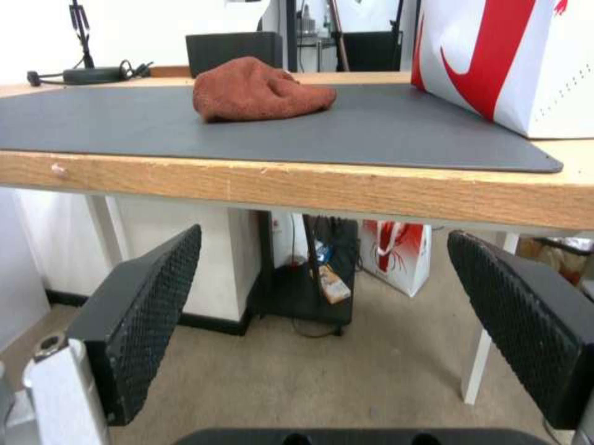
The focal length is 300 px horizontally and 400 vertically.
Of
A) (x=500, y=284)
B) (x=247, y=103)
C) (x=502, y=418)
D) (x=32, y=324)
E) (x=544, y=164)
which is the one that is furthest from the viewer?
(x=32, y=324)

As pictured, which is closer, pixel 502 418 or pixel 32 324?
pixel 502 418

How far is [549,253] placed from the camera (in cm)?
110.0

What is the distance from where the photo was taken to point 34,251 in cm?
126.0

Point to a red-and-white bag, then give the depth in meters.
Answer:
(396, 253), 1.301 meters

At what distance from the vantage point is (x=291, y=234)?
1.235 m

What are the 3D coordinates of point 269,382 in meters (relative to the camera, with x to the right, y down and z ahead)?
(-0.093, 0.396, 1.000)

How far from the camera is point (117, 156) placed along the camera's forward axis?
0.242 m

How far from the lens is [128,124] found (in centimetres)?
33.0

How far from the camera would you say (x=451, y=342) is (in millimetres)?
1085

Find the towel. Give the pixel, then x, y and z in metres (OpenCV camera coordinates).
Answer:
(257, 92), at (-0.043, -0.108, 0.329)

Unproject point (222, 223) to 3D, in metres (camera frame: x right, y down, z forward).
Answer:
(-0.253, -0.001, 1.017)

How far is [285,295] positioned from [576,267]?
1.065m

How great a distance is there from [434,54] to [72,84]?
806 millimetres

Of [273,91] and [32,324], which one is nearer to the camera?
[273,91]

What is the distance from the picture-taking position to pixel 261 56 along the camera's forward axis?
0.718 m

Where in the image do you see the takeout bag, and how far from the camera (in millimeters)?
(513, 62), 241 millimeters

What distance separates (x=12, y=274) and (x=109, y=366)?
151.7cm

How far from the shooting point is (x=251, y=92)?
12.89 inches

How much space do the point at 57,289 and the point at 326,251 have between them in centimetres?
119.2
